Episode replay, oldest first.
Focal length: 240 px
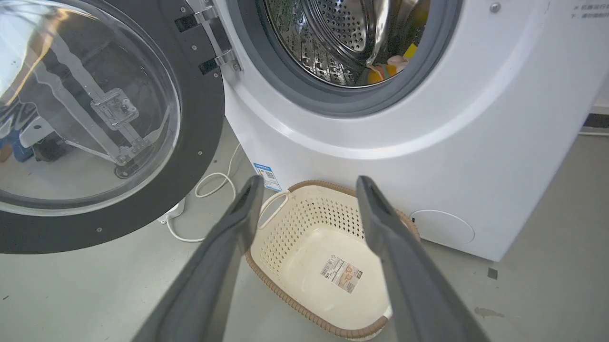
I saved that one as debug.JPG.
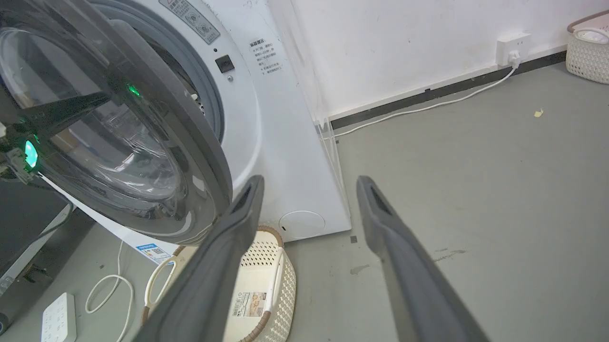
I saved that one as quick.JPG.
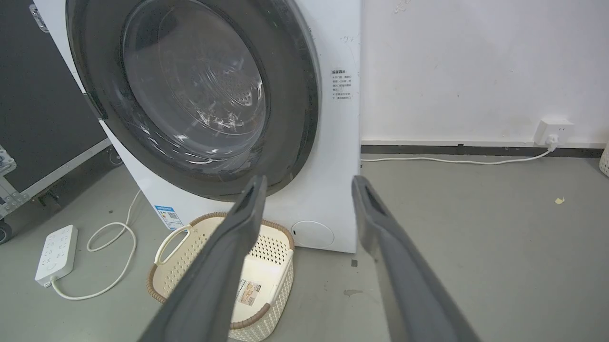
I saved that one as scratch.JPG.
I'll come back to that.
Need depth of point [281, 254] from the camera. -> 61.3 cm
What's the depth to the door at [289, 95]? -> 36.0 cm
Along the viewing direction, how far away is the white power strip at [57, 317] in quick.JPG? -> 72.3 cm
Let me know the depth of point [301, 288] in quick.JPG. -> 55.8 cm
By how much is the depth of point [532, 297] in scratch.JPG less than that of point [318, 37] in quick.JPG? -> 30.4 cm
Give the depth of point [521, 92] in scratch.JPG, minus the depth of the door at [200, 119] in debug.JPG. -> 33.1 cm
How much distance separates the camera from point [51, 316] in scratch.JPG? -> 60.1 cm
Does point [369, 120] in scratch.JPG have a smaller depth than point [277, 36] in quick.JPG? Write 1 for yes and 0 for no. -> 0
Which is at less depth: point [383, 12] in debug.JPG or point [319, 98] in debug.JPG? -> point [319, 98] in debug.JPG
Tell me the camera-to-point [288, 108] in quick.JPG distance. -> 37.9 cm
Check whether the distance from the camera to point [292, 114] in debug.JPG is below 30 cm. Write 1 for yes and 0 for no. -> 0
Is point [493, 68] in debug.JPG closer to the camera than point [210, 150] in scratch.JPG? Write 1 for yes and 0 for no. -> 1
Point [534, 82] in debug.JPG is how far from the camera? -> 22.4 cm
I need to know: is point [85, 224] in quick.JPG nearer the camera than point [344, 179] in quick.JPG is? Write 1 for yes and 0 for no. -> 0
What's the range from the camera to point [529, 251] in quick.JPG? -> 44.5 cm
